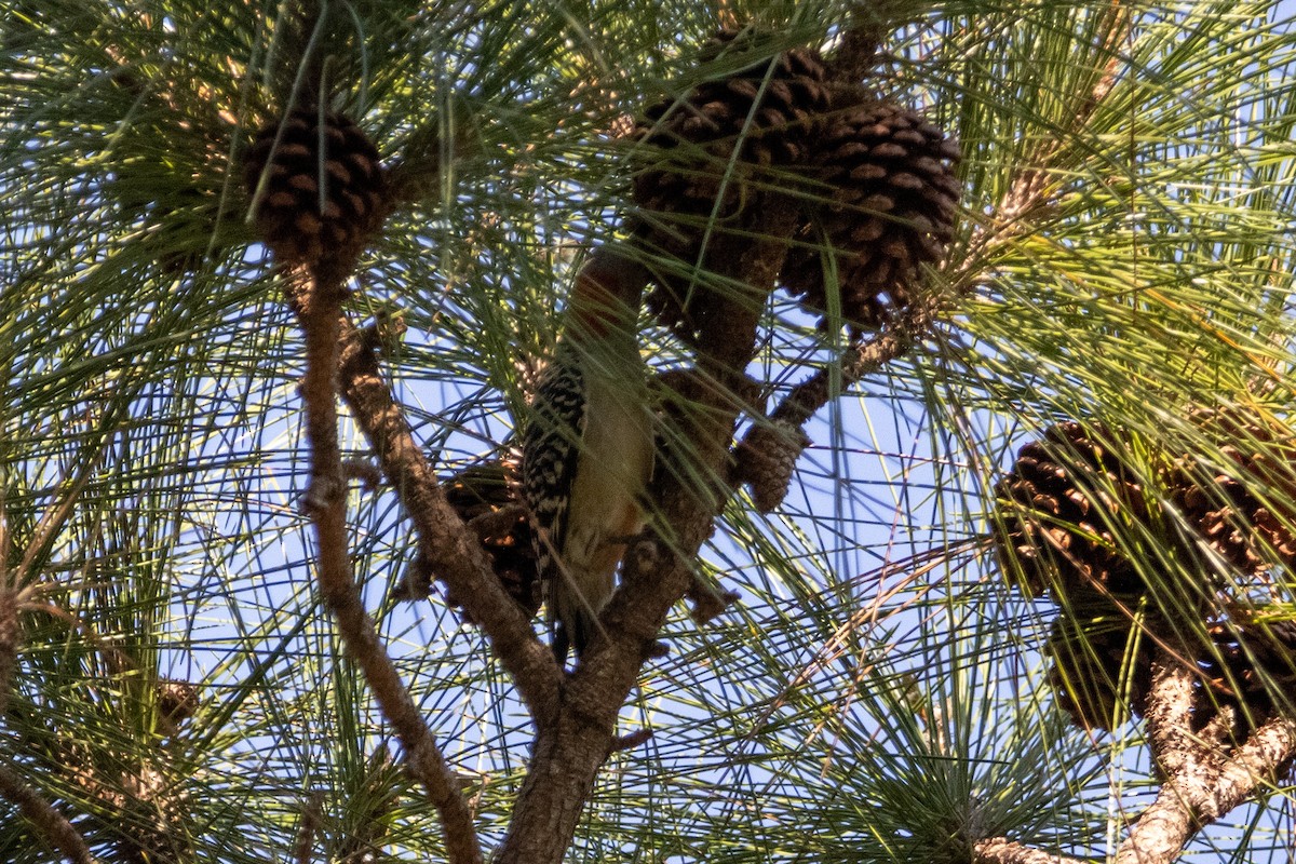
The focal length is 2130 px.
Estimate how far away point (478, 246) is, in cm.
76.1
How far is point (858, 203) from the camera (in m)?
0.820
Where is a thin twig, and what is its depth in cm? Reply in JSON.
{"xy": [446, 530], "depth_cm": 87.7}
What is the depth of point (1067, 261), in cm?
89.3
